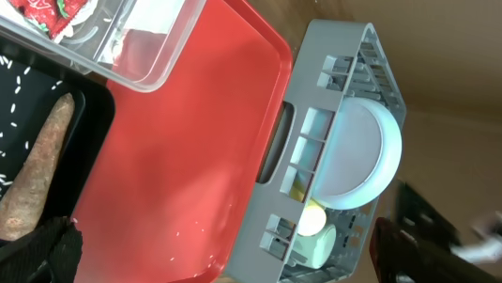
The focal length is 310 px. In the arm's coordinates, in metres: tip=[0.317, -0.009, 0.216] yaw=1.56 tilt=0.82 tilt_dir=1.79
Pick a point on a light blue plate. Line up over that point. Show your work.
Light blue plate: at (361, 151)
Where the gripper would land: (22, 109)
Error right in the image ≈ 0.365 m
Error up in the image ≈ -0.097 m
Image right, in the arm's axes = (cos(yaw), sin(yaw)) = (cos(1.56), sin(1.56)) = (0.011, 1.000)
Image up, in the arm's axes = (-sin(yaw), cos(yaw)) = (-1.000, 0.011)
Move = error right × image right + error up × image up = 0.365 × (0.011, 1.000) + (-0.097) × (-1.000, 0.011) = (0.101, 0.364) m
Target = tip + move = (0.317, -0.009) + (0.101, 0.364) = (0.418, 0.355) m
Distance to move = √(0.101² + 0.364²) = 0.378 m
Lined up to begin with (within 0.02 m)? 0.378 ≥ 0.02, so no
